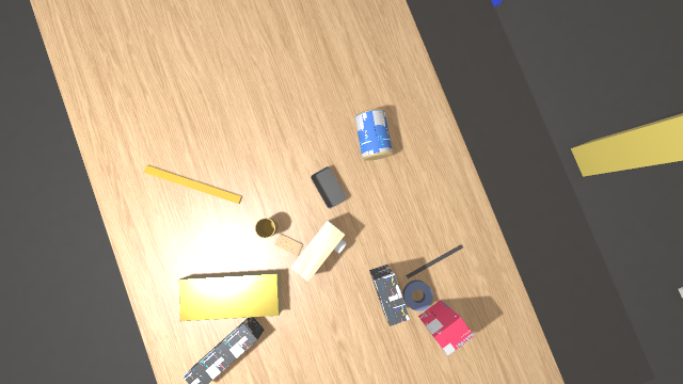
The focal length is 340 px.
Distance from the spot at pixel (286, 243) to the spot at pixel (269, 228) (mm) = 56
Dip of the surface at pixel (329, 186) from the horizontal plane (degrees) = 0
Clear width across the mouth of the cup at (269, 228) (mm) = 44
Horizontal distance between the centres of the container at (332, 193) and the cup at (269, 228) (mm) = 174
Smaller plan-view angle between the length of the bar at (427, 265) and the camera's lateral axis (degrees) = 29
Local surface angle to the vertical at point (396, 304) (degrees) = 90
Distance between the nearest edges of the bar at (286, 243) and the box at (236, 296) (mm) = 50
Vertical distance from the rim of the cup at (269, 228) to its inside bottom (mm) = 60
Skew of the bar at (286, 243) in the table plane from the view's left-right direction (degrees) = 26
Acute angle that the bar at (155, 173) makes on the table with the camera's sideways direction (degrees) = 18
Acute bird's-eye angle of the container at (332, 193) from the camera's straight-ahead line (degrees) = 28
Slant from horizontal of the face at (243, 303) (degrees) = 0
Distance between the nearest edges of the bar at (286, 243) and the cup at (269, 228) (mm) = 8
